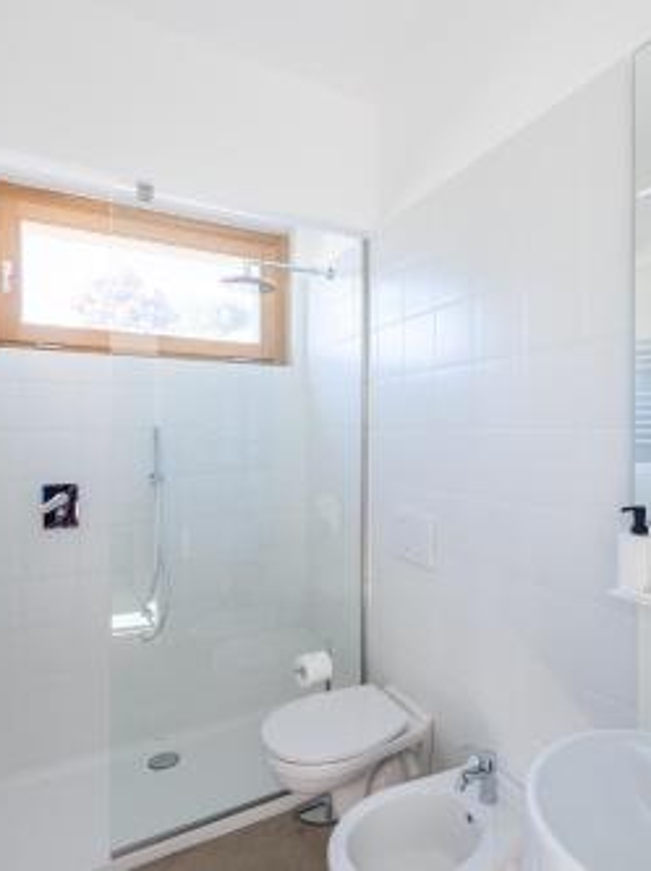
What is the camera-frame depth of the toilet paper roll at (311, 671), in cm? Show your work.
Edges: (293, 669), (333, 669)
Actual size across the line of sight ≈ 14.8 cm
Apparent size = 333 - 293 = 40 px
Focal length ≈ 570 px
Distance = focal length · actual size / apparent size = 570 · 14.8 / 40 = 210.9 cm
